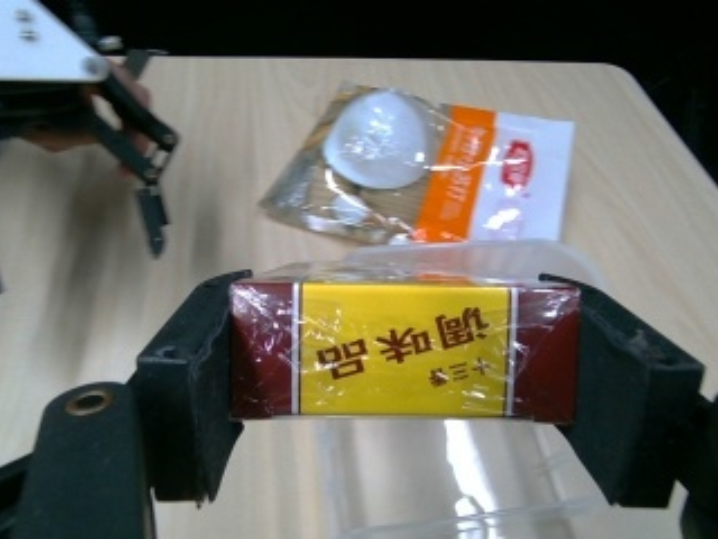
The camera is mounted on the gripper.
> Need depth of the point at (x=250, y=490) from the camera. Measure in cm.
25.2 cm
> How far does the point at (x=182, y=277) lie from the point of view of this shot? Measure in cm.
32.2 cm
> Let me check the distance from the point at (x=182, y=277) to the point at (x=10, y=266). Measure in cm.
11.1 cm
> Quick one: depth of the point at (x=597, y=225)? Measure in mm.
402 mm
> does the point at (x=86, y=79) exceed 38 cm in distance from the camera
nope
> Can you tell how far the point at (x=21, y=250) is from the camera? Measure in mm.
317 mm
